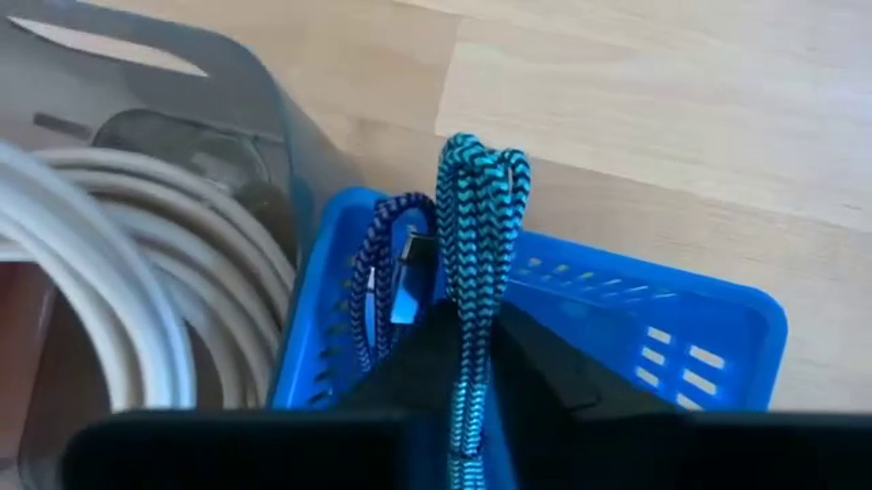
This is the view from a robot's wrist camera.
The Euclidean distance from the gripper fingertips to the grey bin seen at (x=198, y=110) is 14.8 centimeters.
Laterally, the blue basket seen at (x=631, y=312) lies away from the gripper tips by 5.9 centimeters to the right.
The approach depth from the fingertips to the blue basket seen at (x=631, y=312) is about 4.1 centimeters.
